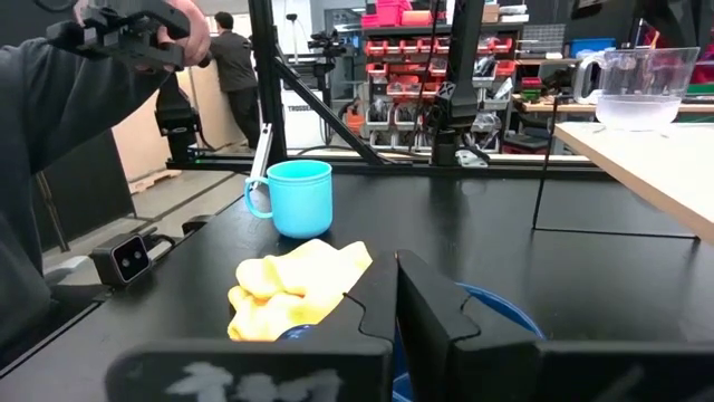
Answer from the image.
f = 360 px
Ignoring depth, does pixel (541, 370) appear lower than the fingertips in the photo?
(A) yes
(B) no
(A)
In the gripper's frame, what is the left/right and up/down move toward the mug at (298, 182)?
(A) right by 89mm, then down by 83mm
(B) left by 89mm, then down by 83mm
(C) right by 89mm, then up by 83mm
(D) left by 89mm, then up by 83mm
(B)
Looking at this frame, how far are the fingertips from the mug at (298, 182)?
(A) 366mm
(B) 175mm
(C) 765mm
(A)
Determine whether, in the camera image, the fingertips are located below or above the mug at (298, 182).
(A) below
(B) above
(A)
